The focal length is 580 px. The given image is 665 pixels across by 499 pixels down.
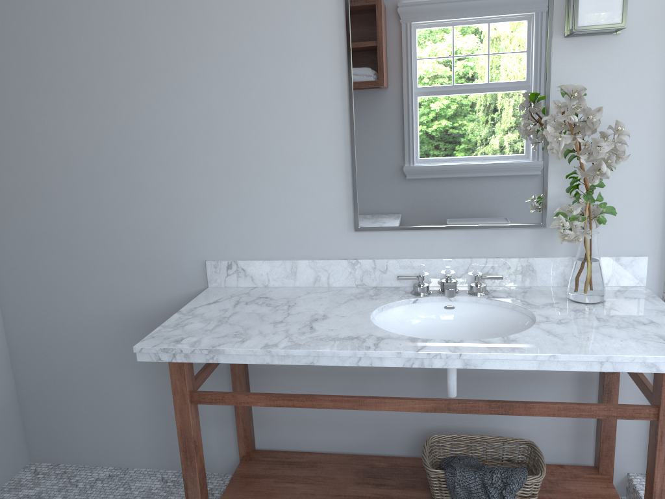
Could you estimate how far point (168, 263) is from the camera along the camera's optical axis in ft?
7.81

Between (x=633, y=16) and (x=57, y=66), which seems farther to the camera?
(x=57, y=66)

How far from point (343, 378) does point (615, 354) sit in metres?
1.13

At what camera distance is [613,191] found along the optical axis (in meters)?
2.03

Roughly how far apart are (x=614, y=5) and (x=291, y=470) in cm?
201

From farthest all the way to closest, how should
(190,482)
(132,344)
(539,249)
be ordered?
(132,344), (539,249), (190,482)

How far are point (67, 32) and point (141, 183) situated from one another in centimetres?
63

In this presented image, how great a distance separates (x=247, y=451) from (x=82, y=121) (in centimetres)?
150

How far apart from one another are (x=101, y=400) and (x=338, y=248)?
1310 mm

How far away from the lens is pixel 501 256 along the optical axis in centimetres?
215

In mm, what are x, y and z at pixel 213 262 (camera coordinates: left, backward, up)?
(481, -2323, -51)

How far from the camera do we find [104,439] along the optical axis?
8.66 feet

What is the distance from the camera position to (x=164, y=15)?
214cm

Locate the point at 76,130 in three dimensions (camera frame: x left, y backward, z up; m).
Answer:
(1.03, -2.31, 0.48)

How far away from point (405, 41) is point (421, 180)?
1.60 ft

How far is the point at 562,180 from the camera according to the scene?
6.71 feet

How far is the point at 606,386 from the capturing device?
2089mm

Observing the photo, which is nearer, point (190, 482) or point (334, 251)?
point (190, 482)

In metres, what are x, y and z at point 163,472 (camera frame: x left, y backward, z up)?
(0.76, -2.61, -1.01)

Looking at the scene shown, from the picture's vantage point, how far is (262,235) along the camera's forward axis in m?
2.28

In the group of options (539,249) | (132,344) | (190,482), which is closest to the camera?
(190,482)

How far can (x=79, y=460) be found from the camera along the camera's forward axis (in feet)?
8.83

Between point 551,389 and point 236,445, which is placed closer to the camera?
point 551,389
